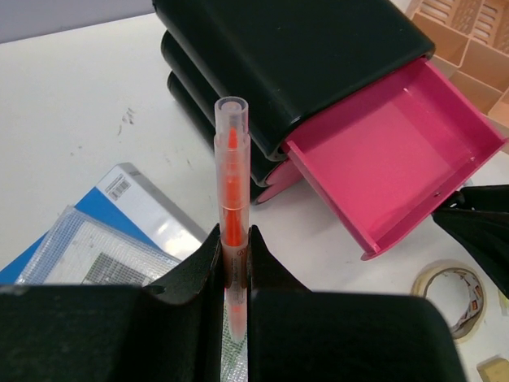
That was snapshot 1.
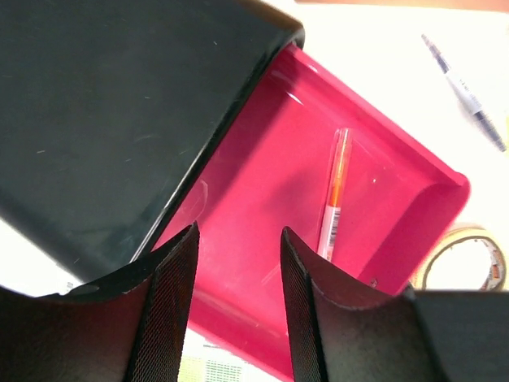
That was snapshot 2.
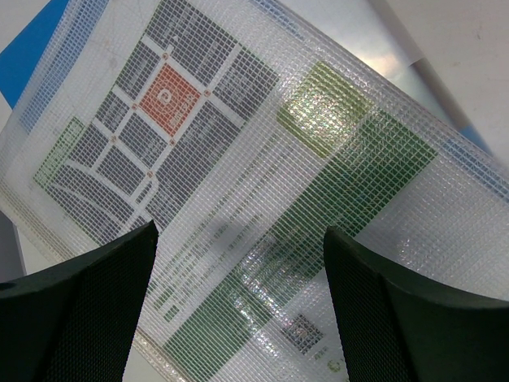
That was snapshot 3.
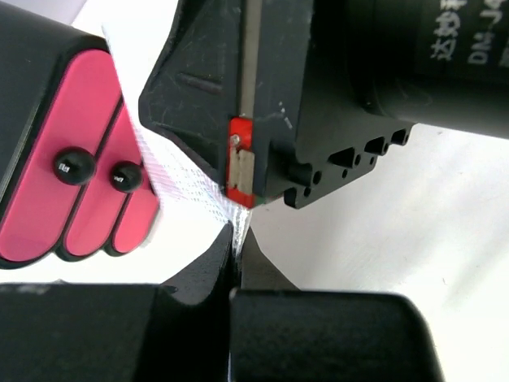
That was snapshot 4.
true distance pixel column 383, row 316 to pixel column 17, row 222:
28.0 cm
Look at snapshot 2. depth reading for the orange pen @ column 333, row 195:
21.1 cm
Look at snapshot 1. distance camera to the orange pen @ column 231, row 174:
10.5 cm
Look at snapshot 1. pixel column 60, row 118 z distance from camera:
39.9 cm
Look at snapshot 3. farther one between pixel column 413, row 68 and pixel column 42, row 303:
Pixel column 413, row 68
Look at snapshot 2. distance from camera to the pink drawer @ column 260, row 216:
21.5 cm
